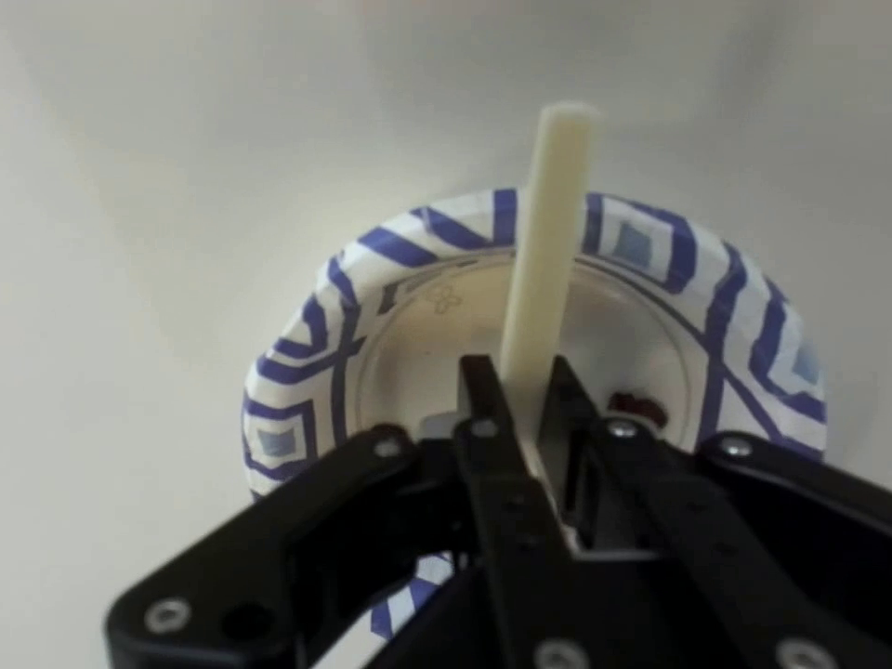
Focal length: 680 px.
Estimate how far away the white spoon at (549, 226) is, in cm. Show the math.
Actual size ~ 6.9 cm
Endpoints: (524, 416), (566, 102)
Size in pixels = sqrt((566 - 524)**2 + (416 - 102)**2) = 317 px
Distance from the camera = focal length * actual size / size in pixels = 680 * 6.9 / 317 = 14.8 cm
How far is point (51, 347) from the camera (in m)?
0.222
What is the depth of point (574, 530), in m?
0.134
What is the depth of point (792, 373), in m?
0.153
